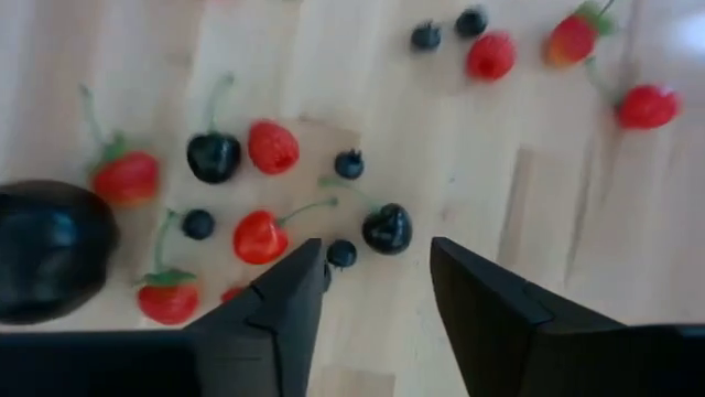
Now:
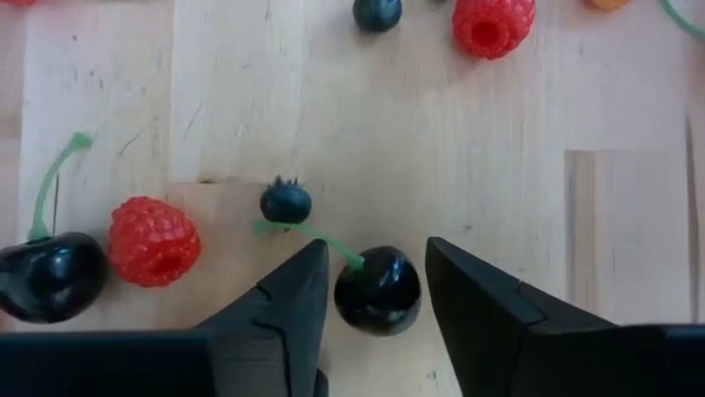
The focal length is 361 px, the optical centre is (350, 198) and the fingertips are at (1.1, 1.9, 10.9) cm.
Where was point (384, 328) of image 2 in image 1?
[386, 249]
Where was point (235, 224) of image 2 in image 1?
[316, 152]
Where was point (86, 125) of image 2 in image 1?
[234, 68]
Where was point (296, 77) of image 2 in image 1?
[369, 67]
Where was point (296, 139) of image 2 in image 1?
[362, 106]
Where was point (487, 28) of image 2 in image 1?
[487, 64]
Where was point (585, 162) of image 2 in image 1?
[527, 159]
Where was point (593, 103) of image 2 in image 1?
[539, 121]
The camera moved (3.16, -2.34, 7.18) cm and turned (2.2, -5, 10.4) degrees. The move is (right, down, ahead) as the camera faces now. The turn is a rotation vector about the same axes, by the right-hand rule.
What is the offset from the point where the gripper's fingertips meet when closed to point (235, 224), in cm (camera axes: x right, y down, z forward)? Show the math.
In image 1: (316, 152)
Lens distortion: small
Corrected for the turn = (316, 152) rotated by (-2.2, 5, -10.4) degrees = (341, 170)
Disparity in x = 341 - 235 = 106 px
Pixels from centre = 341 - 350 = -9 px
Depth = (focal length × move right - pixels from centre × move ahead) / disparity = (361 × 3.16 - (-9) × 7.18) / 106 = (1140.76 - (-64.62)) / 106 = 1205.38 / 106 = 11.4 cm
Right of the camera = (x - centre x) × depth / focal length = (235 - 350) × 11.4 / 361 = -3.6 cm
Down from the camera = (y - centre y) × depth / focal length = (224 - 198) × 11.4 / 361 = 0.8 cm
From the fingertips = (right, down, depth) - fingertips = (-3.6, 0.8, 11.4) - (1.1, 1.9, 10.9) = (-4.7, -1.1, 0.5) cm
Between the fingers? maybe
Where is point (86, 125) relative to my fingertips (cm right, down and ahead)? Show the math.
In image 1: (234, 68)
Lens distortion: small
Corrected for the turn = (234, 68) rotated by (-2.2, 5, -10.4) degrees = (250, 106)
Disparity in x = 250 - 86 = 164 px
Pixels from centre = 250 - 350 = -100 px
Depth = (focal length × move right - pixels from centre × move ahead) / disparity = (361 × 3.16 - (-100) × 7.18) / 164 = (1140.76 - (-718)) / 164 = 1858.76 / 164 = 11.3 cm
Right of the camera = (x - centre x) × depth / focal length = (86 - 350) × 11.3 / 361 = -8.3 cm
Down from the camera = (y - centre y) × depth / focal length = (125 - 198) × 11.3 / 361 = -2.3 cm
From the fingertips = (right, down, depth) - fingertips = (-8.3, -2.3, 11.3) - (1.1, 1.9, 10.9) = (-9.4, -4.2, 0.4) cm
Between the fingers? no
